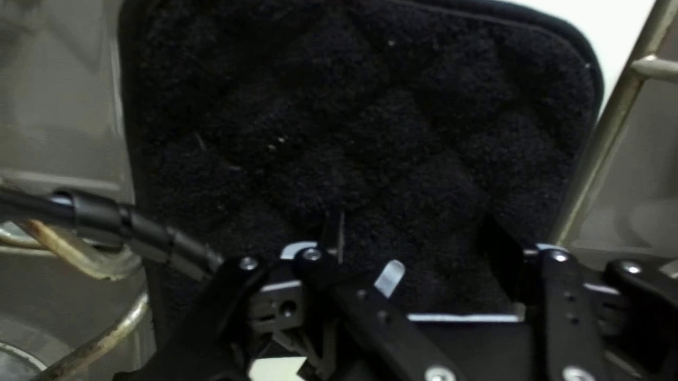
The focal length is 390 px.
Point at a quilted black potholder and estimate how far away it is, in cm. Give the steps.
Location: (344, 132)
Opposite edges: (130, 156), (580, 156)
Span in the image = 580 − 130 = 450 px
Actual span ≈ 17.2 cm
Distance from the camera = focal length × actual span / span in the image = 390 × 17.2 / 450 = 14.9 cm
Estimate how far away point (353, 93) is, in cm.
13.5
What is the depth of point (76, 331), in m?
0.216
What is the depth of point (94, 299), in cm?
20.5
